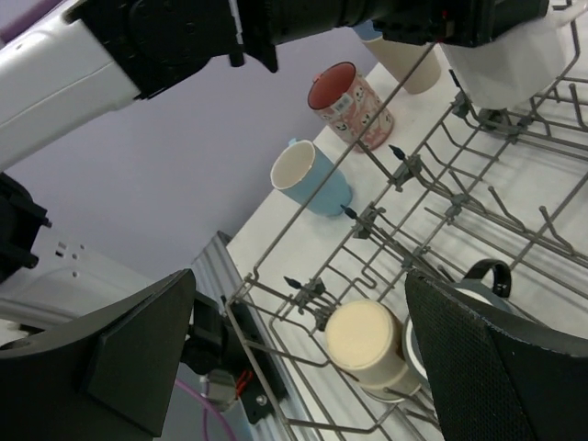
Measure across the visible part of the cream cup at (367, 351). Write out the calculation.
Physical size ≈ 8.9 cm
Opposite edges: (352, 300), (382, 397)
Size in pixels = sqrt((382 - 352)^2 + (397 - 300)^2) = 102 px
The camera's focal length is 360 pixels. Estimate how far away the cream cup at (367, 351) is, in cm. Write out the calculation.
Depth = focal length * physical size / size in pixels = 360 * 8.9 / 102 = 31.4 cm
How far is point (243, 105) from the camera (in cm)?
65.2
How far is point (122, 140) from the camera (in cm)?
59.6
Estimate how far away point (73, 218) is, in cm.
62.5
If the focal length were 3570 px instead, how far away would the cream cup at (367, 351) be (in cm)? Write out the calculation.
Depth = focal length * physical size / size in pixels = 3570 * 8.9 / 102 = 311.5 cm
